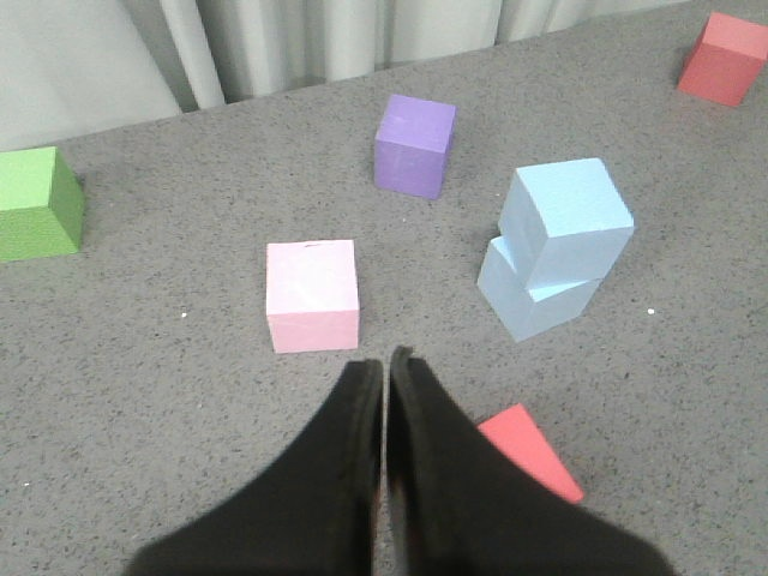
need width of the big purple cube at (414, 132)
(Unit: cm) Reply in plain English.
The big purple cube at (414, 132) is approximately 6.2 cm in width.

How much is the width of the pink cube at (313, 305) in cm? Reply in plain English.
The width of the pink cube at (313, 305) is 6.1 cm.

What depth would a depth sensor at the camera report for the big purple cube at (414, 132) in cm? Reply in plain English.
The big purple cube at (414, 132) sits 49.4 cm from the camera.

